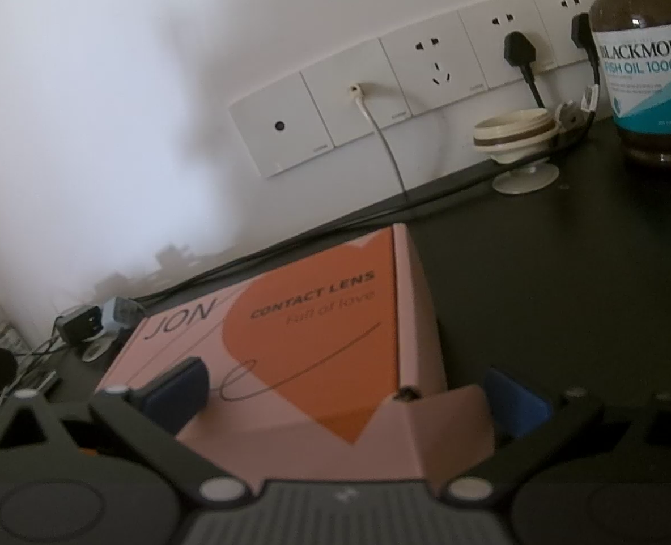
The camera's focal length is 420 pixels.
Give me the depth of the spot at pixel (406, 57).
The camera is separated from the spot at pixel (406, 57) by 14.5 inches.
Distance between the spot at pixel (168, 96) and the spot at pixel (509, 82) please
The actual distance between the spot at pixel (168, 96) and the spot at pixel (509, 82) is close to 14.2 inches.
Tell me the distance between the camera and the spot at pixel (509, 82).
Judging by eye, the spot at pixel (509, 82) is 14.5 inches from the camera.
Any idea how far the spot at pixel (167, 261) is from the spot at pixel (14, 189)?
The spot at pixel (167, 261) and the spot at pixel (14, 189) are 10.9 inches apart.
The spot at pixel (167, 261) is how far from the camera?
Looking through the camera, the spot at pixel (167, 261) is about 19.7 inches away.
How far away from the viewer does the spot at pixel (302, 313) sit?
The camera is separated from the spot at pixel (302, 313) by 6.0 inches.
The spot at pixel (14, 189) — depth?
The distance from the camera to the spot at pixel (14, 189) comes out to 18.4 inches.
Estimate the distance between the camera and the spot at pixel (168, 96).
Seen from the camera, the spot at pixel (168, 96) lies at a depth of 16.0 inches.
